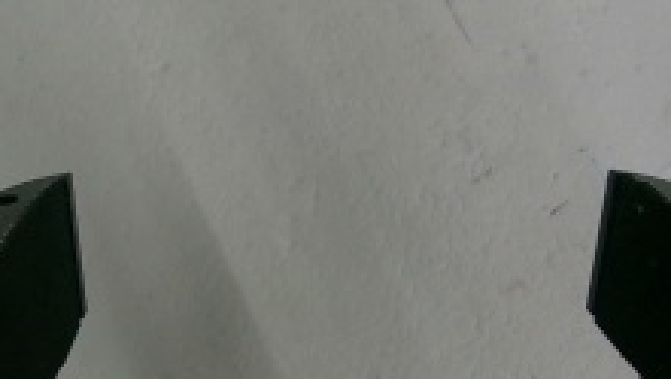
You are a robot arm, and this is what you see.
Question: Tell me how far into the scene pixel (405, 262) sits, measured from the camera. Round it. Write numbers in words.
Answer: Sixteen centimetres.

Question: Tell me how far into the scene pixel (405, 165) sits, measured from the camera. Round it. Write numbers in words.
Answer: Sixteen centimetres.

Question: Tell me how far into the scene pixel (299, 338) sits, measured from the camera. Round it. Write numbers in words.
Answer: Fifteen centimetres.

